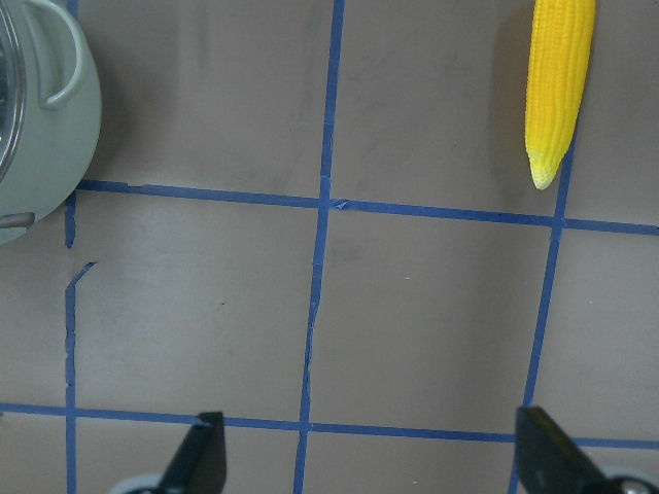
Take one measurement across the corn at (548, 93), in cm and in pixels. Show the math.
Physical span ≈ 4.7 cm
Endpoints: (526, 91), (581, 96)
Span in pixels = sqrt((581 - 526)^2 + (96 - 91)^2) = 55 px
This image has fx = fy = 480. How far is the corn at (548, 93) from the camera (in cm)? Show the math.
Depth = focal length * physical span / span in pixels = 480 * 4.7 / 55 = 41.0 cm
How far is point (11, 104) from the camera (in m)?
0.312
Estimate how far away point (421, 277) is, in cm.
48.8
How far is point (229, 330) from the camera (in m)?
0.491
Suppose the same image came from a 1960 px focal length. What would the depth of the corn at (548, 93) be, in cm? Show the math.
Depth = focal length * physical span / span in pixels = 1960 * 4.7 / 55 = 167.5 cm
